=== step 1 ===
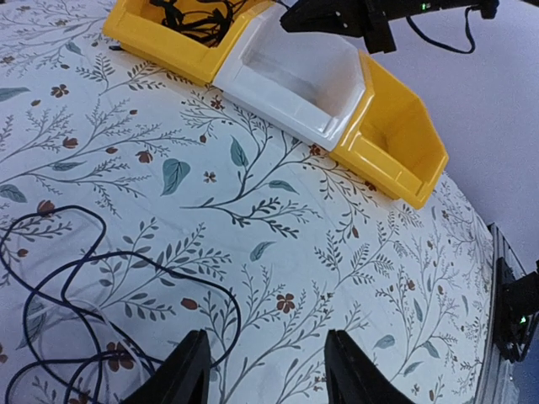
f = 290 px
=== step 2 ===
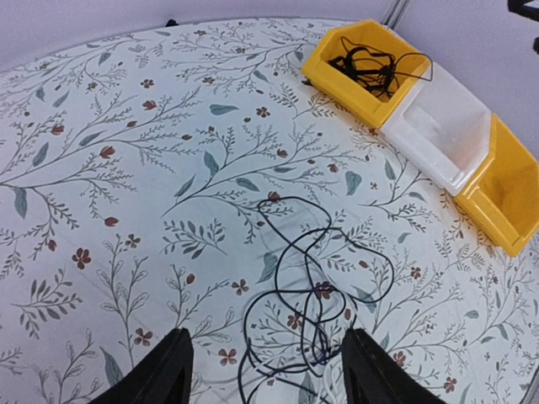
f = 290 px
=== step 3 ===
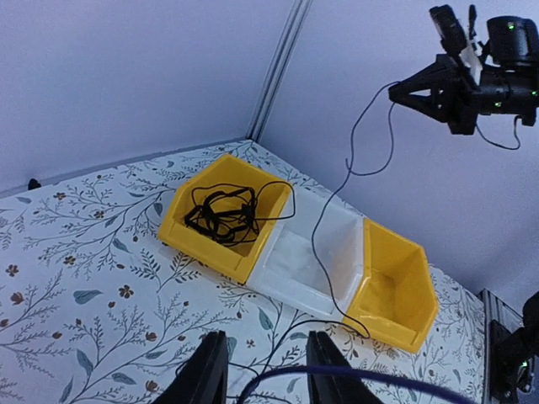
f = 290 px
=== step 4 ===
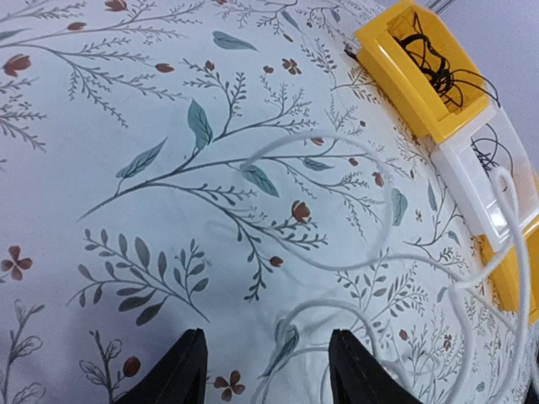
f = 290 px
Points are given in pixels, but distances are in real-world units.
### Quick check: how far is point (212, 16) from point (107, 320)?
~19.2 cm

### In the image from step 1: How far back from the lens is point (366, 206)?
~27.5 cm

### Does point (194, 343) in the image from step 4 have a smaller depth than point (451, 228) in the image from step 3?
Yes

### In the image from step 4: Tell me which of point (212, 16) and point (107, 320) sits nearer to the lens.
Point (107, 320)

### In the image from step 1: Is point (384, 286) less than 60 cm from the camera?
Yes

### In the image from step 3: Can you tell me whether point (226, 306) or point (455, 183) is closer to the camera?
Point (226, 306)

